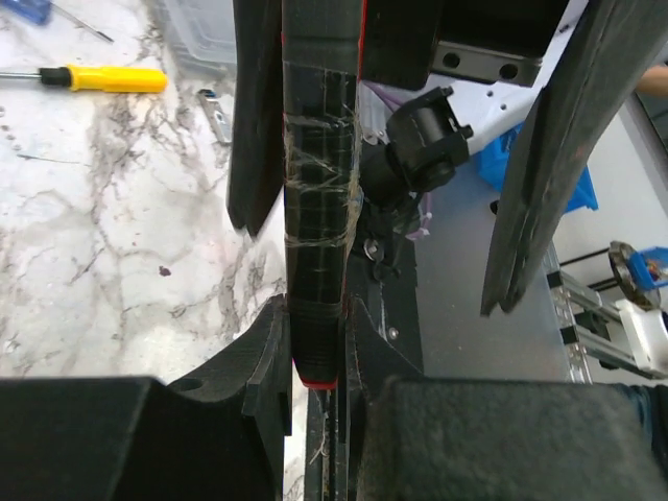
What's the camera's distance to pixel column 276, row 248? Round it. 16 inches.
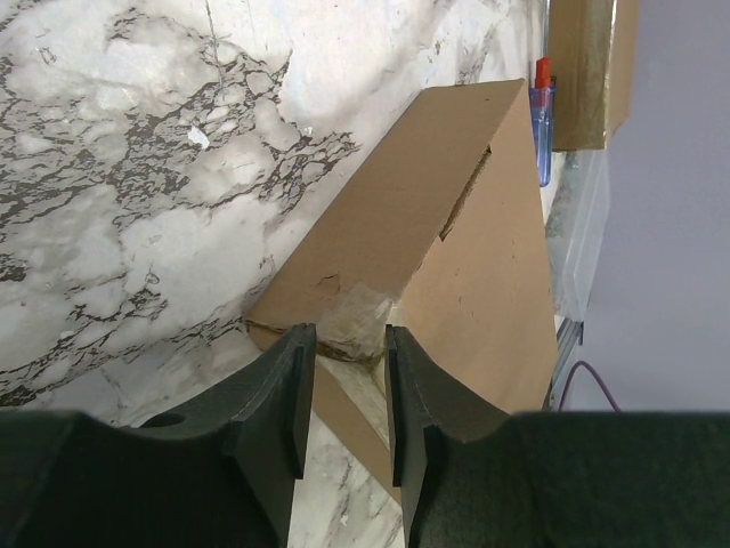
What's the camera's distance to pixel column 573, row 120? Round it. 18 inches.
